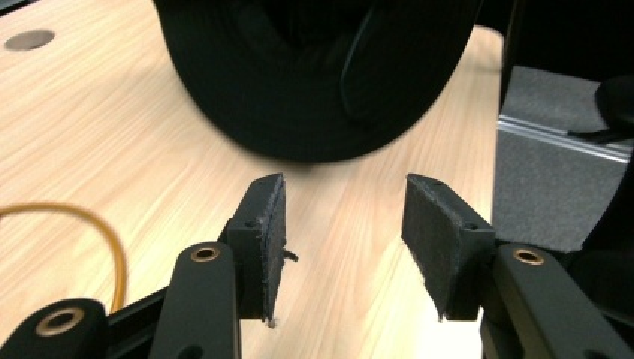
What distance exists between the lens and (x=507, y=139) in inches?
48.82

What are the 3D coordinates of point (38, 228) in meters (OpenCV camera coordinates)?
(-0.188, 0.032, 0.217)

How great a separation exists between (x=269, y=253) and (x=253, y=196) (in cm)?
1.7

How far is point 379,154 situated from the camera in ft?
0.879

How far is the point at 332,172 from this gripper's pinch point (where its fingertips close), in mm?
142

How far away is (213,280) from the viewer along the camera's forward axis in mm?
61

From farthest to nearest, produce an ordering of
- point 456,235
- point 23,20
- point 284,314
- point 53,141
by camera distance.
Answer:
point 23,20
point 53,141
point 284,314
point 456,235

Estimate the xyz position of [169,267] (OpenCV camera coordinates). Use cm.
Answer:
(-9.2, 5.5, 20.3)

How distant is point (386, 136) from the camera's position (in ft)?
0.709

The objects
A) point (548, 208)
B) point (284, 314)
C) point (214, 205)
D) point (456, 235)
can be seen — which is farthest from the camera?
point (548, 208)

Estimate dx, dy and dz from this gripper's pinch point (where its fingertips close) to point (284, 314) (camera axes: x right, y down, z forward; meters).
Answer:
(-0.028, 0.070, 0.073)

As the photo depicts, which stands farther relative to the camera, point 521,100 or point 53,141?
point 521,100

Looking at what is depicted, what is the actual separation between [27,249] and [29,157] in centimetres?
9.0

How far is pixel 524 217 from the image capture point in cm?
102.2

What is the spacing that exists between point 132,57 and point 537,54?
4.724ft

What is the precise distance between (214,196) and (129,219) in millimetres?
59

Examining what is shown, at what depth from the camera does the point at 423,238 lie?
0.306ft

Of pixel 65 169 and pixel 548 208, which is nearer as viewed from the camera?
pixel 65 169

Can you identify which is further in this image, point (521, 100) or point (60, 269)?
point (521, 100)

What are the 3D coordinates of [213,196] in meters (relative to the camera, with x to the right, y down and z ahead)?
(-0.076, 0.012, 0.237)

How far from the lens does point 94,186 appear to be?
0.240m

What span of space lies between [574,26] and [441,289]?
150.2cm

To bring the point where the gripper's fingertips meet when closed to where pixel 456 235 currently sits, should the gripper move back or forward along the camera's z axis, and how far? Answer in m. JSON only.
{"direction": "back", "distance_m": 0.040}

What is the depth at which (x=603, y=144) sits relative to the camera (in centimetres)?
122.8

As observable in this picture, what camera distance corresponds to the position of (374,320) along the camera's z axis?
0.186 metres

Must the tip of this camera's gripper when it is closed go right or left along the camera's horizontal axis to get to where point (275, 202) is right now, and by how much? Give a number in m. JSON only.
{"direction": "left", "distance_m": 0.021}

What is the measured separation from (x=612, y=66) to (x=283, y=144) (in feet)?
5.055
